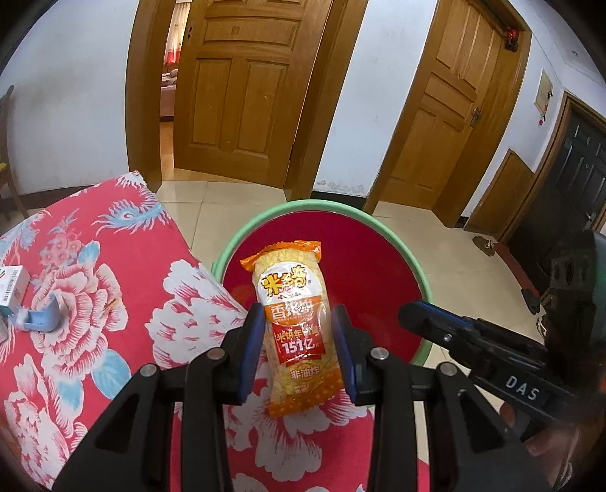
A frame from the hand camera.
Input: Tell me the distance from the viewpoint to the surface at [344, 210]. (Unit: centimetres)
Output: Approx. 30.7 cm.
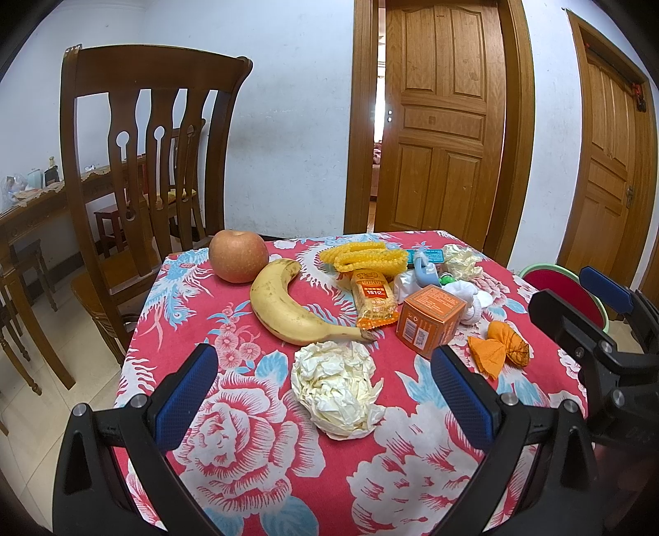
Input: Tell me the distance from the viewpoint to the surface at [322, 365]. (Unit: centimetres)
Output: Approx. 14.7 cm.
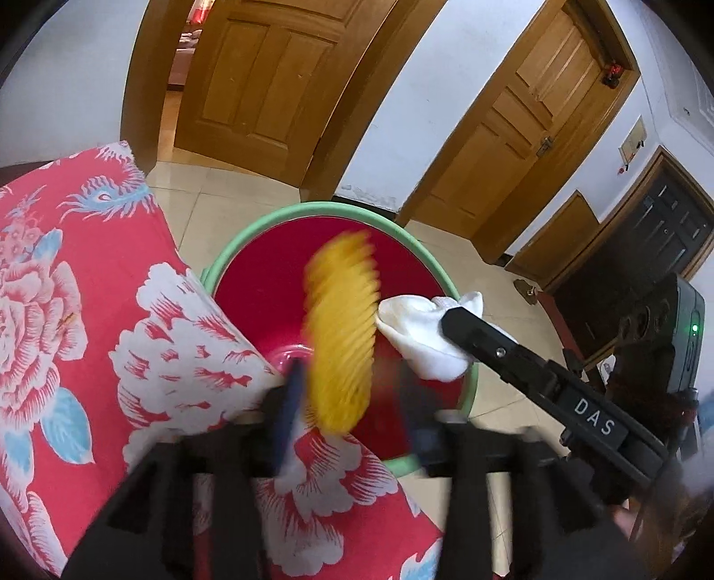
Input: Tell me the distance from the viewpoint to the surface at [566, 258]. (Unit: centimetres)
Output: Approx. 194.8 cm.
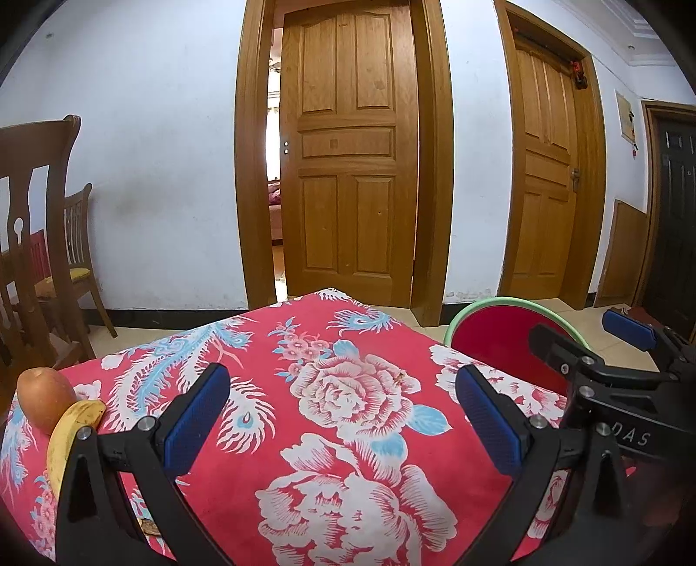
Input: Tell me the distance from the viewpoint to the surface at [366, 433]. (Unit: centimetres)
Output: Approx. 19.0 cm.
